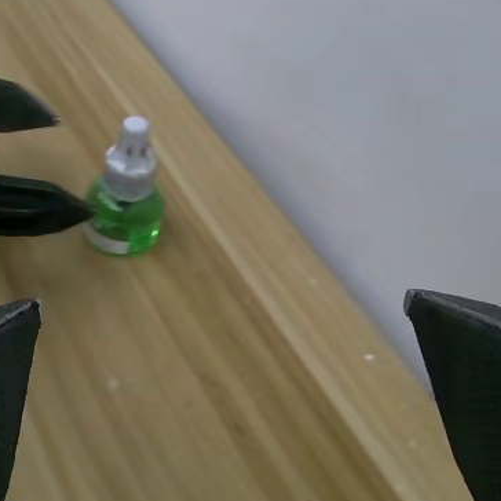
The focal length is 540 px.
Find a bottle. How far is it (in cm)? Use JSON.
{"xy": [124, 198], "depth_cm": 27.8}
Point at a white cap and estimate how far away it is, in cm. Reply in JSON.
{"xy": [131, 161], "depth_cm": 26.8}
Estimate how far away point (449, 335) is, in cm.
9.0
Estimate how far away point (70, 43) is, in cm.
42.8
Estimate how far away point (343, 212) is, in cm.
33.0
